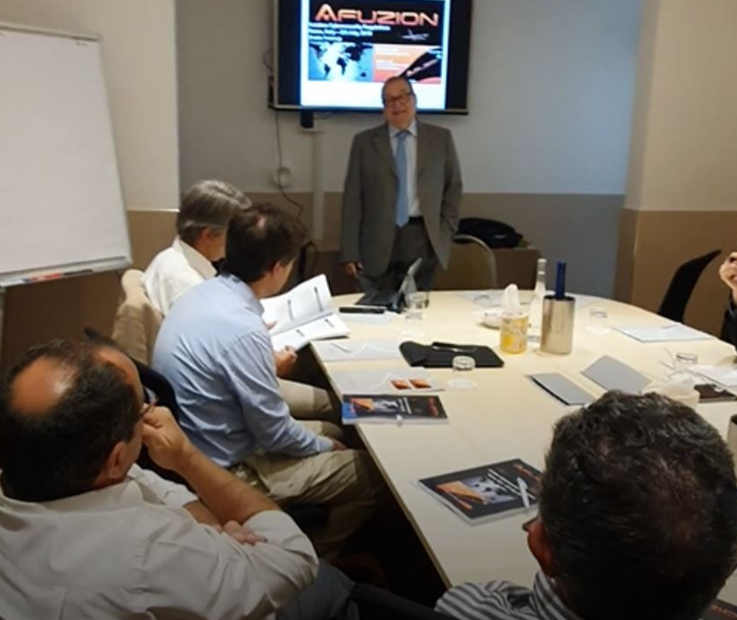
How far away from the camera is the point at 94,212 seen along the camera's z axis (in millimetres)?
3372

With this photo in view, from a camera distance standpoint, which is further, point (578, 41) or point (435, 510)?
point (578, 41)

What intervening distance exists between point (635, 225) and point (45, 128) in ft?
9.96

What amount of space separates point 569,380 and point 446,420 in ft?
1.57

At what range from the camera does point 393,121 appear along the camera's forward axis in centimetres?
408

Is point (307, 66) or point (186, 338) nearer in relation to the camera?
point (186, 338)

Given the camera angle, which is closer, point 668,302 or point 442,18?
point 668,302

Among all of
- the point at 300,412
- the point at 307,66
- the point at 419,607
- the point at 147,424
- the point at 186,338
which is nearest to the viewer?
the point at 419,607

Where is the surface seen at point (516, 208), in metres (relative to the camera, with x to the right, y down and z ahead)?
(0.98, -0.68, 5.44)

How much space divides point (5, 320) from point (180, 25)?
83.3 inches

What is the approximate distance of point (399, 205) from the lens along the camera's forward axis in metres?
4.17

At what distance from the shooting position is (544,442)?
1.86 metres

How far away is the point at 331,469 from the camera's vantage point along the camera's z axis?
2.11 metres

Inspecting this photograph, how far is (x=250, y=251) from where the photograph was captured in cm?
215

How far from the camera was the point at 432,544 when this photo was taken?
1.41m

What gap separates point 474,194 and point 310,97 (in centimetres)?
124

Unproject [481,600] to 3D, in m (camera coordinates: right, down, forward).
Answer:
(0.15, 0.38, 1.08)

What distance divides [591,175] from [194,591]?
4932 millimetres

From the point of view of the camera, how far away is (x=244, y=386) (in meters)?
2.02

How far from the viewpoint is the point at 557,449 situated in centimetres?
97

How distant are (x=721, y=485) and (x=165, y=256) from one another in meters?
2.15

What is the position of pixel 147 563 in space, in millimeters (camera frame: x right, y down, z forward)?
(-283, 325, 1061)

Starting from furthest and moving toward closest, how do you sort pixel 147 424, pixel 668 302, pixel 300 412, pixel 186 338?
pixel 668 302 → pixel 300 412 → pixel 186 338 → pixel 147 424
